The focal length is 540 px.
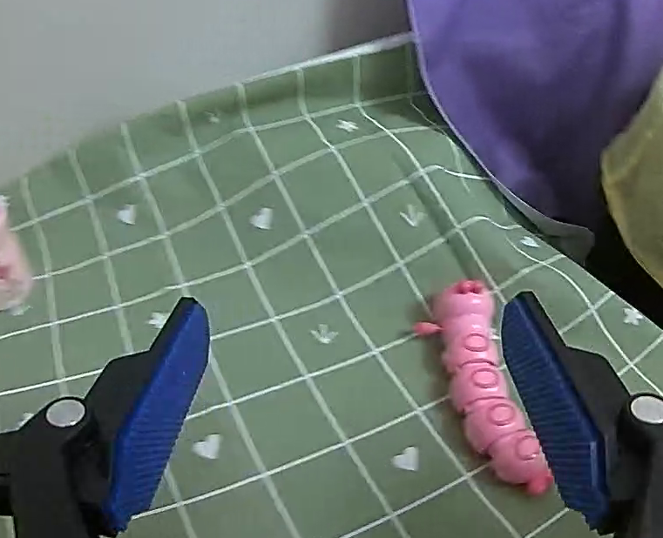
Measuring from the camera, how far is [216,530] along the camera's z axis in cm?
24.3

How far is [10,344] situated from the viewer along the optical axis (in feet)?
1.022

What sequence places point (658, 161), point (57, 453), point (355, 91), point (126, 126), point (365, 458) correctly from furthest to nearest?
point (355, 91), point (126, 126), point (658, 161), point (365, 458), point (57, 453)

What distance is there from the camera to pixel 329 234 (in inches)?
14.59

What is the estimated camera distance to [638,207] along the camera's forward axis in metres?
0.337

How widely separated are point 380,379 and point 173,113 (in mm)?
243

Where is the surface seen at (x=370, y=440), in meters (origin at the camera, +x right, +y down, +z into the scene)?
(0.021, 0.095, 0.286)

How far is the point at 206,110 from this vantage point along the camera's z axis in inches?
15.28

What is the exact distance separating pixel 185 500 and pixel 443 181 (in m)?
0.265

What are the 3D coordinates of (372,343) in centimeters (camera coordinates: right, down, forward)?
(2.5, 4.7, 33.5)

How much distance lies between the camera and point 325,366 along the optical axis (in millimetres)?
321

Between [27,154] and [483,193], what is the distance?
35.7cm

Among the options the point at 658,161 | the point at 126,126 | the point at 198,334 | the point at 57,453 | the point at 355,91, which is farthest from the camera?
the point at 355,91

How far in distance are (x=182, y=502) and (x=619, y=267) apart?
0.365m

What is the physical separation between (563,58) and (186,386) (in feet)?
1.384

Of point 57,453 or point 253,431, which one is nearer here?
point 57,453

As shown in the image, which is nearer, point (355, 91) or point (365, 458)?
point (365, 458)

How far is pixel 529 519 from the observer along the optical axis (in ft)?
0.808

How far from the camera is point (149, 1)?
33.2cm

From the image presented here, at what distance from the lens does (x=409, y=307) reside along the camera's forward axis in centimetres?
35.2

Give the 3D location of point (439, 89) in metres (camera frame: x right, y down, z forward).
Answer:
(0.085, -0.139, 0.396)

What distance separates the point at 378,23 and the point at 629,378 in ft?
1.142

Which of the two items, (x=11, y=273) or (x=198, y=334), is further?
(x=11, y=273)
